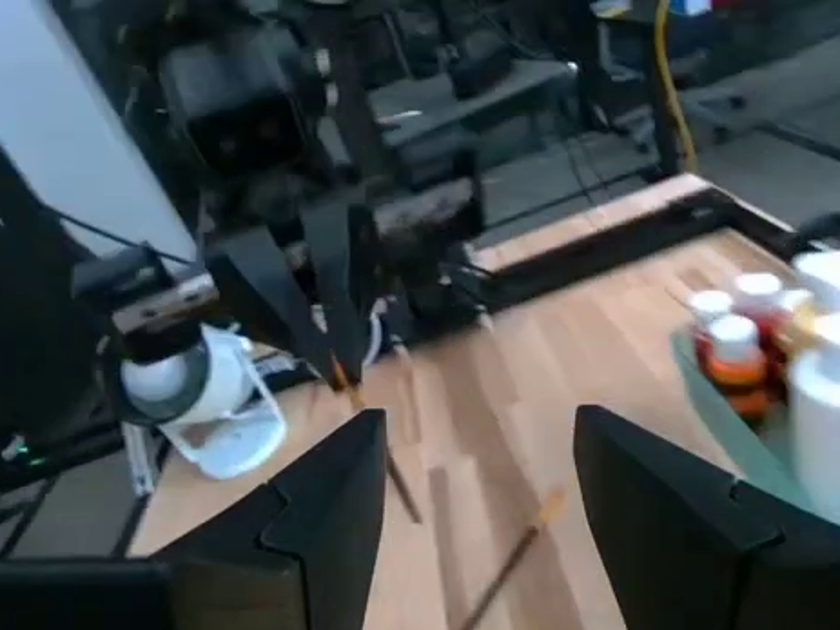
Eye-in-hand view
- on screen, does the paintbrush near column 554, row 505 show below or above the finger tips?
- Below
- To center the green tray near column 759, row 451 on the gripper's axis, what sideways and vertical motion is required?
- 188 millimetres to the right and 142 millimetres down
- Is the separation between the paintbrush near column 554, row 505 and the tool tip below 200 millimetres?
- No
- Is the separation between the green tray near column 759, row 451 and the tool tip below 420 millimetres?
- Yes
